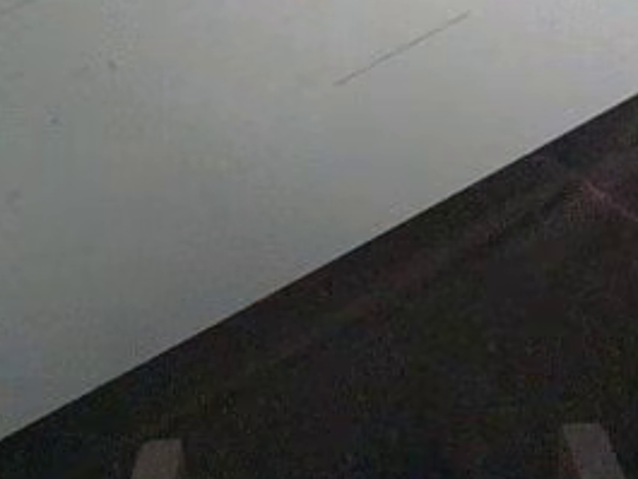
<question>Is point (169, 304) more remote from the camera than point (489, 282)? Answer yes or no.</question>
<answer>Yes.</answer>
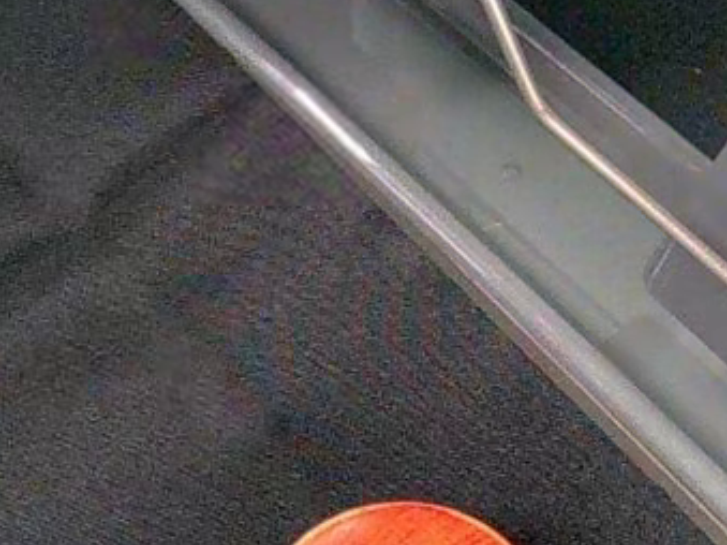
<question>Is point (224, 89) more remote from the camera than point (517, 425)? Answer yes or no.</question>
<answer>Yes.</answer>
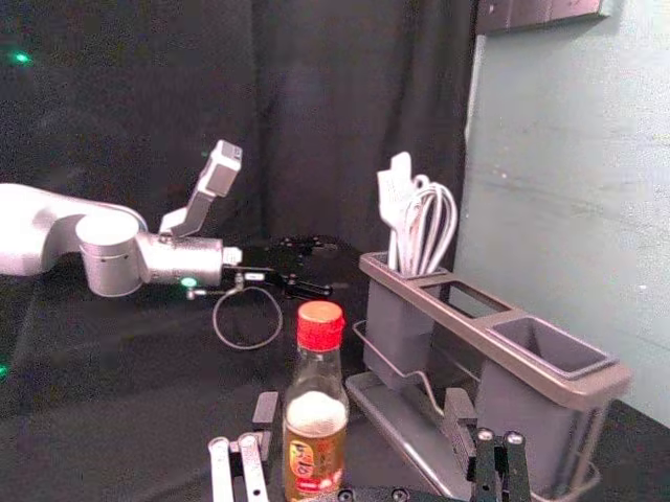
<question>Is point (438, 75) more remote from the camera than point (331, 312)? Answer yes or no.</question>
<answer>Yes.</answer>
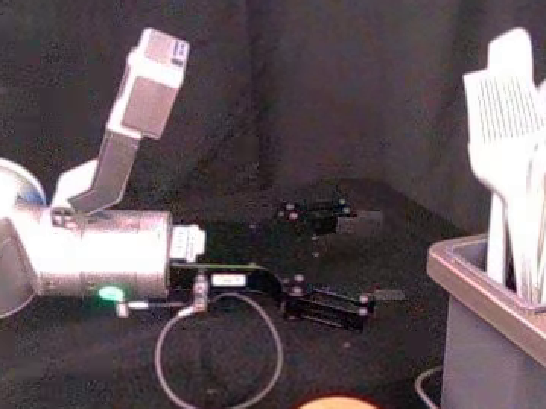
<question>Is point (315, 374) more remote from the camera than point (435, 222)? Answer yes or no.</question>
<answer>No.</answer>
